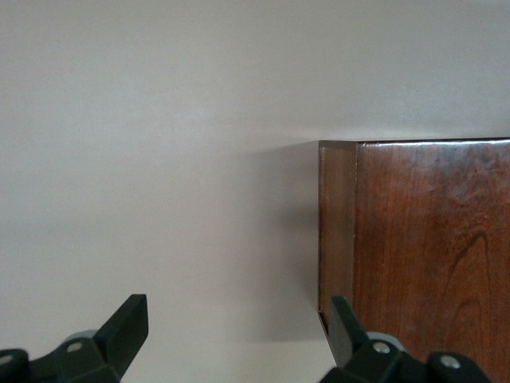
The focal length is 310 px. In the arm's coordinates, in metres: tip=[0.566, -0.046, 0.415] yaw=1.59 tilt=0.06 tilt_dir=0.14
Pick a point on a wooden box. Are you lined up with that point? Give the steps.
Wooden box: pixel (415, 211)
Spot straight below the gripper: (250, 195)
Offset right in the image ≈ 0.204 m
Offset up in the image ≈ 0.007 m (measured parallel to the ground, though from here the point appears below the landing spot)
Image right, in the arm's axes = (cos(yaw), sin(yaw)) = (cos(1.59), sin(1.59)) = (-0.019, 1.000)
Image up, in the arm's axes = (-sin(yaw), cos(yaw)) = (-1.000, -0.019)
Move = offset right × image right + offset up × image up = 0.204 × (-0.019, 1.000) + 0.007 × (-1.000, -0.019) = (-0.011, 0.204) m
Goal = tip + move = (0.566, -0.046) + (-0.011, 0.204) = (0.555, 0.158) m
Distance to move = √((-0.011)² + 0.204²) = 0.204 m
Lined up (within 0.02 m)? 0.204 ≥ 0.02, so no
